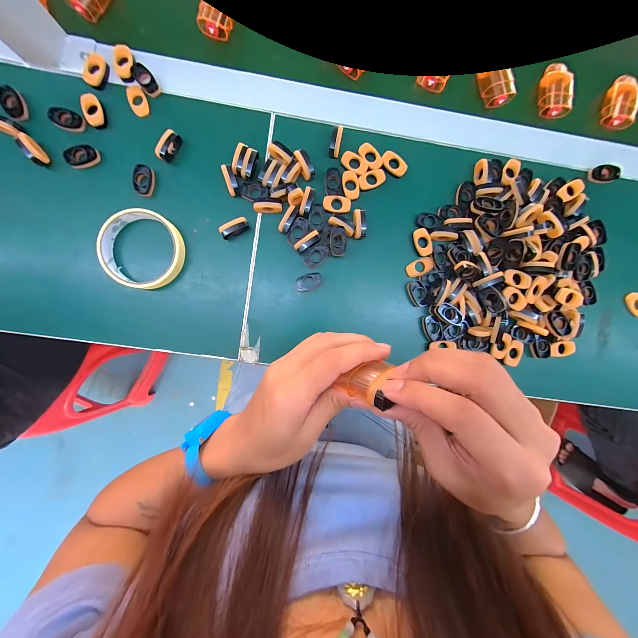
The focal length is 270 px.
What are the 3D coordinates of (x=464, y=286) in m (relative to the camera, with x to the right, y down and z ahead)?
(0.173, -0.039, 0.320)

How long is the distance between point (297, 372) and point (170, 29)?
462mm

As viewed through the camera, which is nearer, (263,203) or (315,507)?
(315,507)

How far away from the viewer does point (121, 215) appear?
29.6cm

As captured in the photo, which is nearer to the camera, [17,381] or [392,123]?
[392,123]

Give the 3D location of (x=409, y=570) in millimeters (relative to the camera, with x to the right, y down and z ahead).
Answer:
(55, 153, 163)

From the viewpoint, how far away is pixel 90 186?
31.2 cm

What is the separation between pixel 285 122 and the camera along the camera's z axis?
0.326 meters

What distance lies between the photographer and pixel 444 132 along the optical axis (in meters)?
0.337

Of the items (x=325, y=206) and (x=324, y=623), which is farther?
(x=325, y=206)

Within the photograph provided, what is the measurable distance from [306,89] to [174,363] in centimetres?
99.7

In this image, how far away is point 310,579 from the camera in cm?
15.8

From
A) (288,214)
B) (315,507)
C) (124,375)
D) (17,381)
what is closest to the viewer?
(315,507)

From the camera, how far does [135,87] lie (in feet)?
1.005

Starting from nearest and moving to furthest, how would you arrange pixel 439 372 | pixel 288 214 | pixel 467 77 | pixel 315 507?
pixel 439 372 → pixel 315 507 → pixel 288 214 → pixel 467 77

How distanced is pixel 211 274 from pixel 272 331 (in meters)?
0.099

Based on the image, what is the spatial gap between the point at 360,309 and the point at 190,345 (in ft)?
0.685

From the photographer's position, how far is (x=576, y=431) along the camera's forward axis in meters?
0.943

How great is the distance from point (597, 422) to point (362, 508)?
0.880 m

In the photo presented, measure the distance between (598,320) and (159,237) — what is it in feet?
2.591

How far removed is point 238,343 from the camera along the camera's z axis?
321 millimetres

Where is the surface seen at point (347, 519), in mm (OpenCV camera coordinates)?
(20, 139, 186)

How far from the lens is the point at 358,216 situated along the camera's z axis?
0.312 metres
